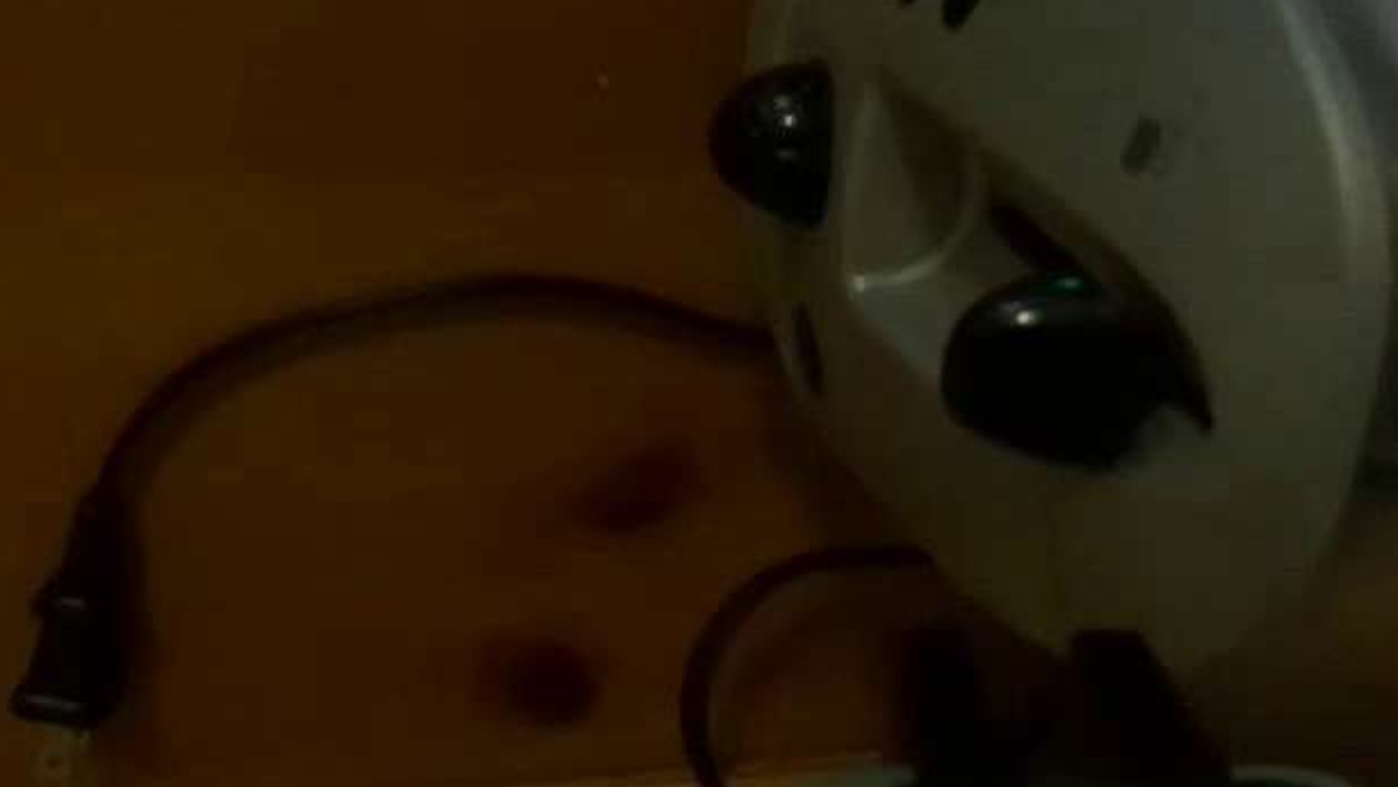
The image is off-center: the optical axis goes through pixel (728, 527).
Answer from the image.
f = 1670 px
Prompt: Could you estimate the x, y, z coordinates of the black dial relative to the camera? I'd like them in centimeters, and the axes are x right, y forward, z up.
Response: (0.8, 24.8, 5.7)

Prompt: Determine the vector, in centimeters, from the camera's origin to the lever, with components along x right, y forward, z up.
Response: (3.6, 17.9, 1.7)

